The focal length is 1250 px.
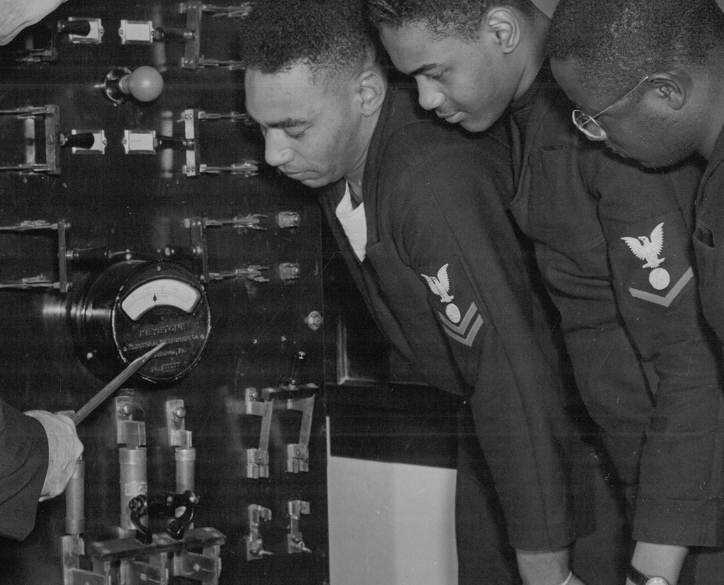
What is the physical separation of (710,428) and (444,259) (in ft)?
1.62

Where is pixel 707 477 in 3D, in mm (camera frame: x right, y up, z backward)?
(521, -280, -1930)

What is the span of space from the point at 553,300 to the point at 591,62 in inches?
21.3

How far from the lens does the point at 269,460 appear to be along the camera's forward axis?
7.77 feet

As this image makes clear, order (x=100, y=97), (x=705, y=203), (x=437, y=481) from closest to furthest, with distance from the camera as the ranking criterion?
(x=705, y=203)
(x=100, y=97)
(x=437, y=481)

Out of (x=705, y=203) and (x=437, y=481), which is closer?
(x=705, y=203)

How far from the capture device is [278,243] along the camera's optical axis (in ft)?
7.90

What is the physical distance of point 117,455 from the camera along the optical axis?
216 centimetres

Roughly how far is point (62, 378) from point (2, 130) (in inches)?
16.7

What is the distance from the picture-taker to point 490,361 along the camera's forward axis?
2100 mm

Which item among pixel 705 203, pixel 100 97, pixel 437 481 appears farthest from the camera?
pixel 437 481

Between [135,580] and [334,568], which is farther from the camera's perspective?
[334,568]

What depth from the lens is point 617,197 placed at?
196 centimetres

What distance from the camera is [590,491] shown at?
227cm

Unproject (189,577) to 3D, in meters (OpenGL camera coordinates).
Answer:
(-0.31, -0.51, -2.23)

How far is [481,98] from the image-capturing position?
209 centimetres

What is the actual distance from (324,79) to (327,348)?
3.78 feet

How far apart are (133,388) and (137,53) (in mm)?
597

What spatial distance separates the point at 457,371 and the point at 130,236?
666 millimetres

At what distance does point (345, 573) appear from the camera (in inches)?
135

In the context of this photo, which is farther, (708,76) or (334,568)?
(334,568)

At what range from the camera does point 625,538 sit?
2.24m

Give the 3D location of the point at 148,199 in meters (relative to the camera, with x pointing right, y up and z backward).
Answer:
(-0.38, 0.17, -2.21)
